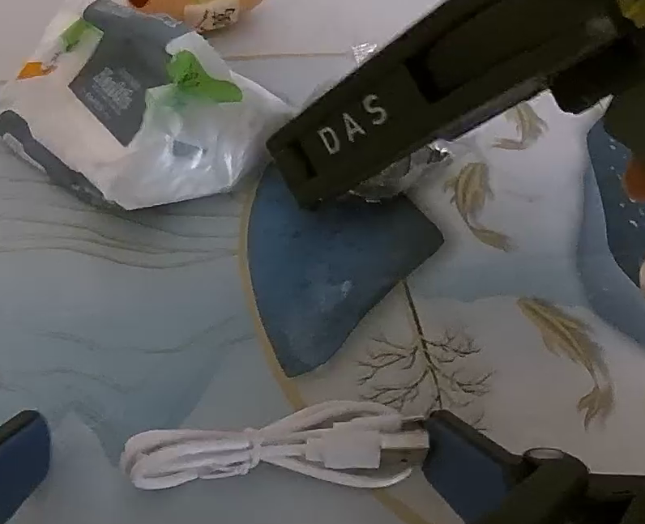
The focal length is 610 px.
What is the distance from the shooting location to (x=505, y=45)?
0.097 meters

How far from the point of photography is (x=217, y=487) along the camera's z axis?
148 mm

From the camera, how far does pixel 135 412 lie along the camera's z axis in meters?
0.159

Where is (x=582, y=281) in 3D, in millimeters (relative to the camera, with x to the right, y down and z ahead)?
(99, 7, 214)

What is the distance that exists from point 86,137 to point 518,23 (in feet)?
0.522

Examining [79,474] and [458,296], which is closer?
[79,474]

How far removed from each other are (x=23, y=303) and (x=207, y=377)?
0.216 ft

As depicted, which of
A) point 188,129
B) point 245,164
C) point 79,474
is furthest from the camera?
point 245,164

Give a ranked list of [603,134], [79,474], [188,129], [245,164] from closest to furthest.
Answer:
[79,474] → [188,129] → [245,164] → [603,134]

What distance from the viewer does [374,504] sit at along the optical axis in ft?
0.496

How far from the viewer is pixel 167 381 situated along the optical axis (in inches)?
6.55

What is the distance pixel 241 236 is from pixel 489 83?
124 mm

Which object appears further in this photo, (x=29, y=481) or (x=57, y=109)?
(x=57, y=109)

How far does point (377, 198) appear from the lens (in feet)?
0.716

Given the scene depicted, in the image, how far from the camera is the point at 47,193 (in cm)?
21.0

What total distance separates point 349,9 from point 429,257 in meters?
0.196

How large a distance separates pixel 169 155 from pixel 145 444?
0.090 meters

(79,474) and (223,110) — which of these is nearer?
(79,474)

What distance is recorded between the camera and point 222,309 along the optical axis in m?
0.186

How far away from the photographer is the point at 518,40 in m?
0.095

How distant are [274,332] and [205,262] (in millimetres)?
36

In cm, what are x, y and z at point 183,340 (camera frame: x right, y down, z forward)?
(-4.1, 2.4, 17.7)

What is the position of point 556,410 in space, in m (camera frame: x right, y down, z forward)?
(0.074, 0.046, 0.177)
